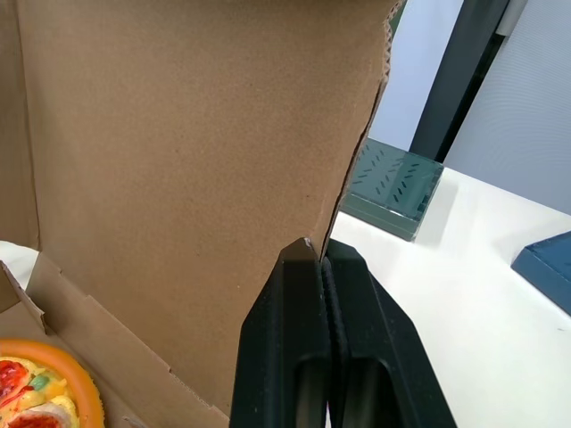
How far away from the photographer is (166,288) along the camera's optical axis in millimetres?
171

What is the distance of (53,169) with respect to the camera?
0.205m

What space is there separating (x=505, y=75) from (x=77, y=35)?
68.3 centimetres

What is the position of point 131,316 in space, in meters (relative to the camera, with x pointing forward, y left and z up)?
(0.201, 0.089, -0.059)

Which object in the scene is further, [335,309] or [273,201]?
[273,201]

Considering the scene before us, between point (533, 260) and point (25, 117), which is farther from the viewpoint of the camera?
point (533, 260)

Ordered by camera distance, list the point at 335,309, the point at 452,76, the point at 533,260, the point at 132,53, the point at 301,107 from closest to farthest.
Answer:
1. the point at 335,309
2. the point at 301,107
3. the point at 132,53
4. the point at 533,260
5. the point at 452,76

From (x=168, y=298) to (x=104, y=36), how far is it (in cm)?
12.1

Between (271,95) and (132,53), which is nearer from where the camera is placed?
(271,95)

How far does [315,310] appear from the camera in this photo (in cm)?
6.6

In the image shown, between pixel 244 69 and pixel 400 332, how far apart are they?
88mm

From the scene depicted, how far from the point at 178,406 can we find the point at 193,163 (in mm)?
139

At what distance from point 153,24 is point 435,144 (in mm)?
684

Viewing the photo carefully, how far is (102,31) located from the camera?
0.147 m

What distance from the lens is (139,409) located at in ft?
0.680

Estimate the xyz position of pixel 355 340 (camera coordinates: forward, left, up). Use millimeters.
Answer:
(61, -12, -22)

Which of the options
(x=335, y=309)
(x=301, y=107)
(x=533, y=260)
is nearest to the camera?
(x=335, y=309)

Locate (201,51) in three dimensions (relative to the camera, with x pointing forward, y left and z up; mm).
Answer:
(118, 29, 56)

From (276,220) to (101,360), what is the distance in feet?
0.591

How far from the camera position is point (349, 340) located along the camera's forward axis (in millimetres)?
61

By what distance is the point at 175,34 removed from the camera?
123 mm

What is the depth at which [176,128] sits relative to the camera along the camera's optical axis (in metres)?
0.135

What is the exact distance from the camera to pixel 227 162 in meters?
0.124
